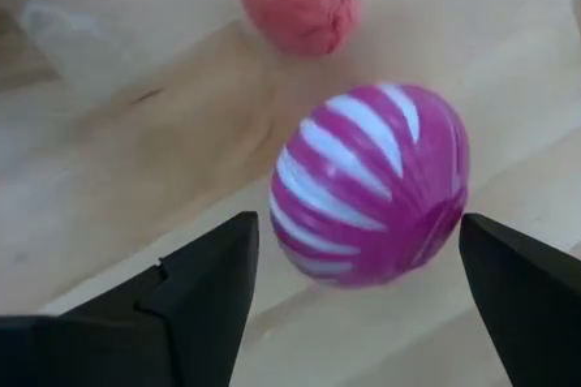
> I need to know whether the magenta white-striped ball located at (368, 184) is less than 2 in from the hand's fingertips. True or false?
True
